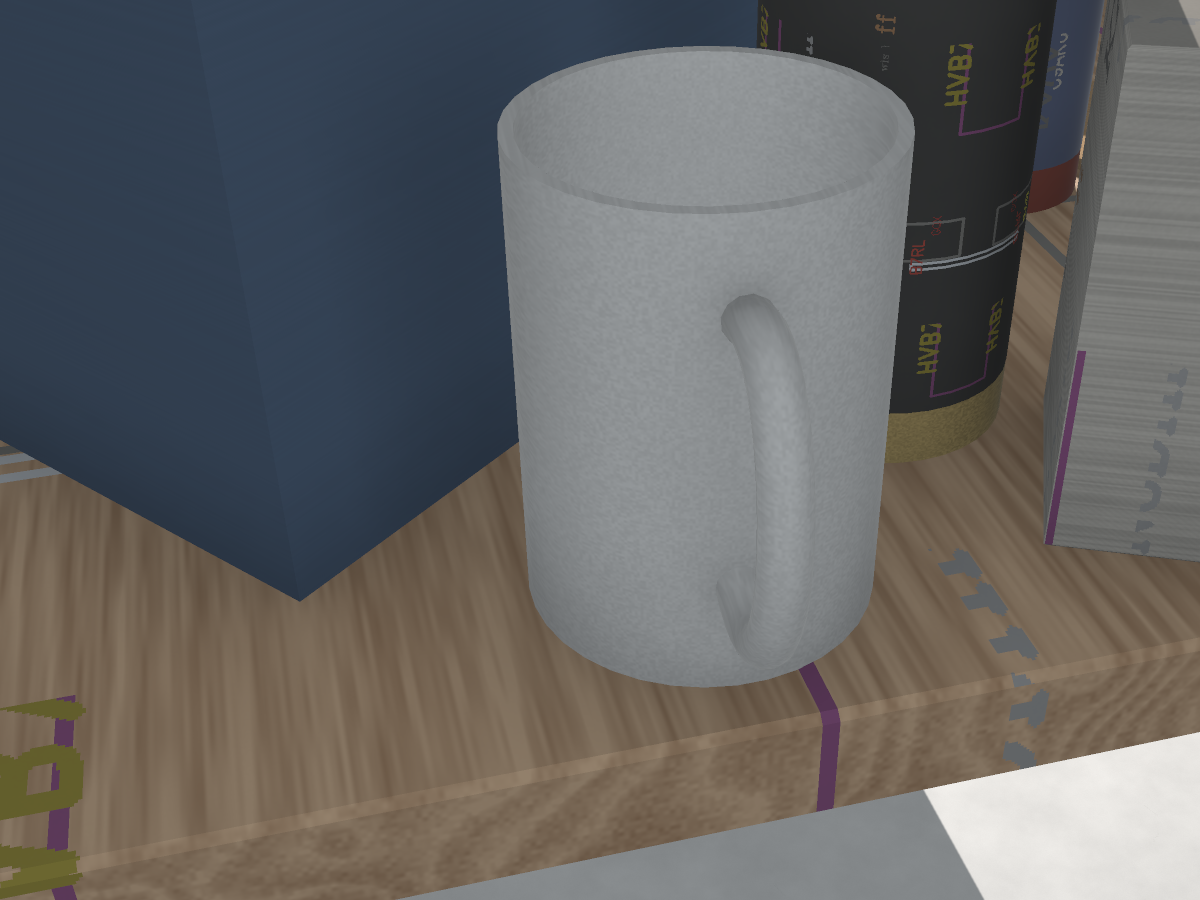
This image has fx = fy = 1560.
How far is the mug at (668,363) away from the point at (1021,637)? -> 4.4 inches.
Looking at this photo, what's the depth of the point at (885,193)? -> 11.1 inches.
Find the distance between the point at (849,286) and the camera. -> 11.2 inches.
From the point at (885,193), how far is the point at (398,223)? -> 4.4 inches.
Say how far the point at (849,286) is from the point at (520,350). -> 2.7 inches.
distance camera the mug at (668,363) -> 11.2 inches.
